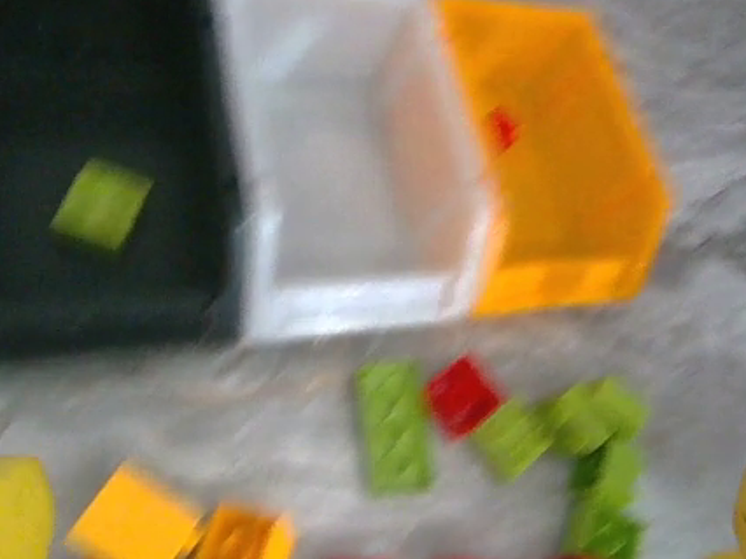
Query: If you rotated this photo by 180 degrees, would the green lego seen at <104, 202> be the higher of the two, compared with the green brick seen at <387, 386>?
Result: No
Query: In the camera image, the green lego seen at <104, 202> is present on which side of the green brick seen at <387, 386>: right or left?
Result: Left
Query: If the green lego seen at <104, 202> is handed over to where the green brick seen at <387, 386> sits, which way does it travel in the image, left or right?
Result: Right
